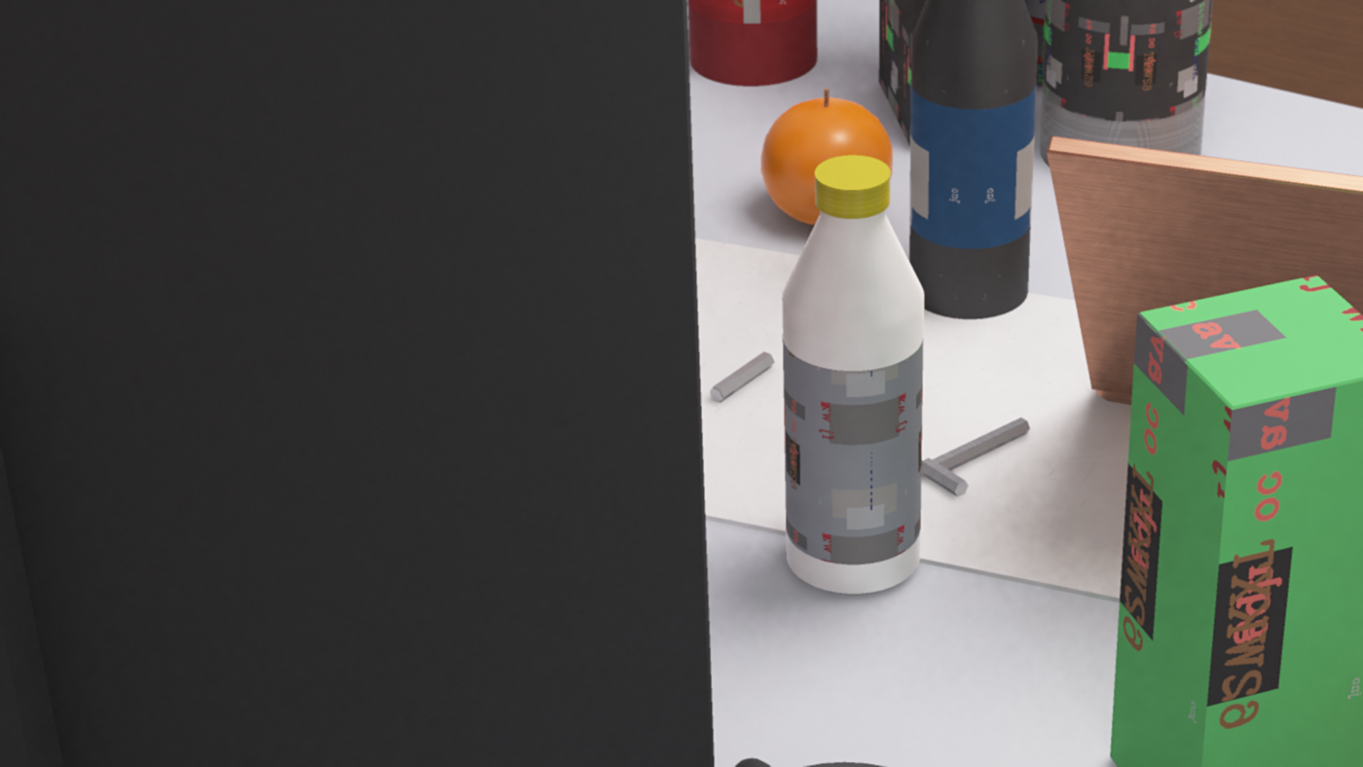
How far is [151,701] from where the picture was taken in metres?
0.91

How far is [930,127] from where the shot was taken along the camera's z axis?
130.1cm

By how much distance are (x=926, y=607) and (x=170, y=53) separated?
483mm

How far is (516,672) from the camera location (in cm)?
88.5

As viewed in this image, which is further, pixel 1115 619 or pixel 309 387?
pixel 1115 619

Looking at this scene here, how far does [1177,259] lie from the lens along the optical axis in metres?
1.14

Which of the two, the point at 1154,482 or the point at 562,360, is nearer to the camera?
the point at 562,360

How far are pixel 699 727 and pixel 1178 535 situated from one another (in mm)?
193

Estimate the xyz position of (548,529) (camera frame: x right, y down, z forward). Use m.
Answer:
(-0.042, 0.046, 0.853)

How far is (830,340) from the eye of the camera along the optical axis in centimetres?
109.1

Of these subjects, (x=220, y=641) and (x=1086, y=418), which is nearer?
(x=220, y=641)

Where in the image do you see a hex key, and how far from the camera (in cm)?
(970, 453), 123.4 cm

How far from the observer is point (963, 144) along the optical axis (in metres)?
1.30

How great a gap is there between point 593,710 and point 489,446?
4.14 inches

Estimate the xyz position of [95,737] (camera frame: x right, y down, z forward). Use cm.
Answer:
(-19.9, 12.0, 92.3)

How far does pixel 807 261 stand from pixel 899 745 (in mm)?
196

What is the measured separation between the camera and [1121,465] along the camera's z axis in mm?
1230

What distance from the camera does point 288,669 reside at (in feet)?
2.94
